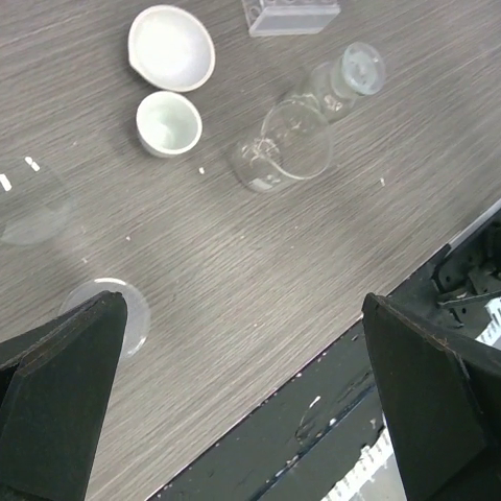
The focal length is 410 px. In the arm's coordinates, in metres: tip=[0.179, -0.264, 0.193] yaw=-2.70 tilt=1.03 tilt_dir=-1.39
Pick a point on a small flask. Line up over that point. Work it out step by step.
Small flask: pixel (332, 88)
Going straight down, the gripper lands at: (154, 299)
Offset right in the image: about 0.116 m
Offset up in the image: about 0.156 m
Image right, in the arm's axes = (cos(yaw), sin(yaw)) = (cos(-2.70), sin(-2.70)) = (-0.904, -0.427)
Image up, in the arm's axes = (-sin(yaw), cos(yaw)) = (0.427, -0.904)
Move = offset right * image right + offset up * image up = 0.116 * (-0.904, -0.427) + 0.156 * (0.427, -0.904) = (-0.038, -0.191) m
New position = tip + move = (0.179, -0.264) + (-0.038, -0.191) = (0.141, -0.455) m
Length of the move = sqrt((-0.038)^2 + (-0.191)^2) = 0.195 m
Lined up already (within 0.02 m)? 0.195 >= 0.02, so no
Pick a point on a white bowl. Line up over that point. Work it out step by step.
White bowl: pixel (170, 44)
Going straight down, the gripper lands at: (154, 299)
Offset right in the image: about 0.004 m
Offset up in the image: about 0.194 m
Image right, in the arm's axes = (cos(yaw), sin(yaw)) = (cos(-2.70), sin(-2.70)) = (-0.904, -0.427)
Image up, in the arm's axes = (-sin(yaw), cos(yaw)) = (0.427, -0.904)
Move = offset right * image right + offset up * image up = 0.004 * (-0.904, -0.427) + 0.194 * (0.427, -0.904) = (0.079, -0.177) m
New position = tip + move = (0.179, -0.264) + (0.079, -0.177) = (0.258, -0.441) m
Length of the move = sqrt(0.079^2 + (-0.177)^2) = 0.194 m
Lined up already (within 0.02 m)? 0.194 >= 0.02, so no
